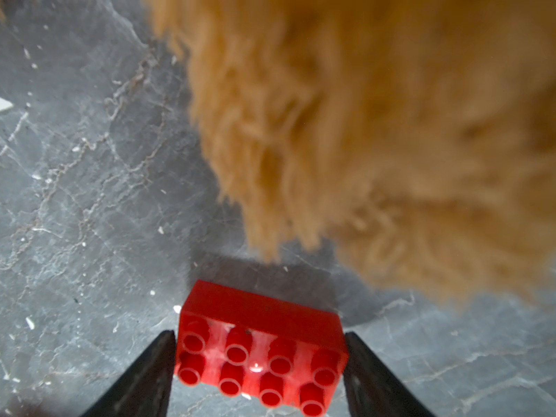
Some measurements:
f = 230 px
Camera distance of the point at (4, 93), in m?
around 0.08m
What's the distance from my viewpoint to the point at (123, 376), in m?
around 0.07m
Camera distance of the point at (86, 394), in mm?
around 127mm
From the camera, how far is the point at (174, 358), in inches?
around 4in
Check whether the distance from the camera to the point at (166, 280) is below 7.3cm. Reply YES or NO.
NO
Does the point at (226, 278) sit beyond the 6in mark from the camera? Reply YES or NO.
NO
